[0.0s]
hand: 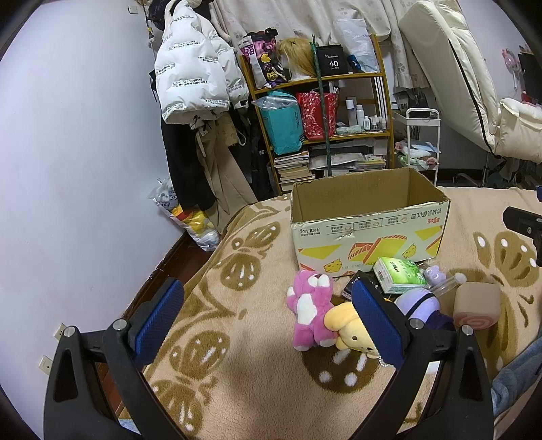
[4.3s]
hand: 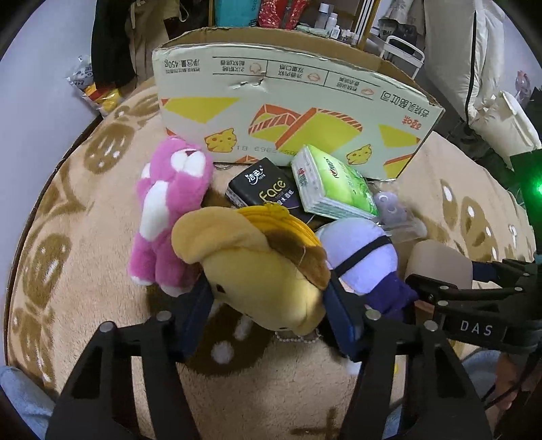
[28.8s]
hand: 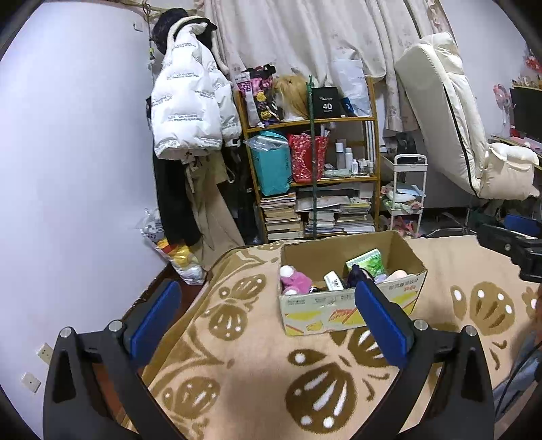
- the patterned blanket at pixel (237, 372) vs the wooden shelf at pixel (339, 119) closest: the patterned blanket
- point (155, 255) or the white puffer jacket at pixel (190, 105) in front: the white puffer jacket at pixel (190, 105)
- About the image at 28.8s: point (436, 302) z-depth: 301 mm
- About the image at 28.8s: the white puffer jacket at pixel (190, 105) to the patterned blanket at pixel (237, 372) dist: 828 mm
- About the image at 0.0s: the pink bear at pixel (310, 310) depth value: 245 mm
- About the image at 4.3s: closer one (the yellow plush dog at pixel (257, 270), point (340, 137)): the yellow plush dog at pixel (257, 270)
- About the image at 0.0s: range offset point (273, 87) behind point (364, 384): 709 mm
